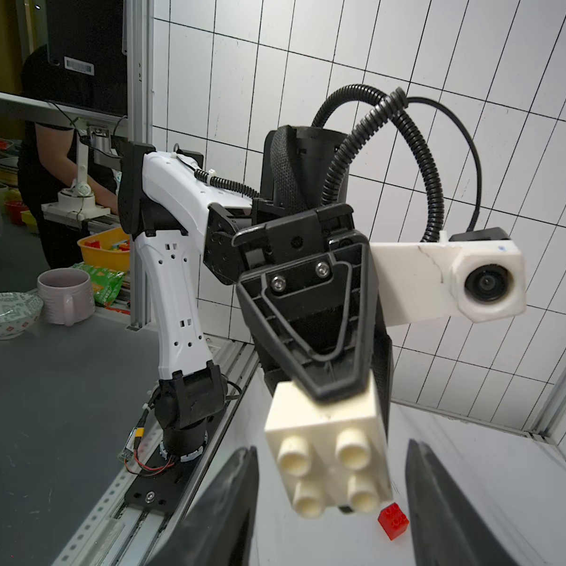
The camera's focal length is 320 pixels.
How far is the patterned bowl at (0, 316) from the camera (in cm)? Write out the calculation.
True size ≈ 9.7 cm
Opposite edges: (0, 292), (0, 339)
Size in the image = 339 − 292 = 47 px
Distance from the camera = focal length × true size / size in the image = 320 × 9.7 / 47 = 66.0 cm
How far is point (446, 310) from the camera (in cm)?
17.9
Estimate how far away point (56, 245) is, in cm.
124.0
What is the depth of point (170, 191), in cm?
36.1
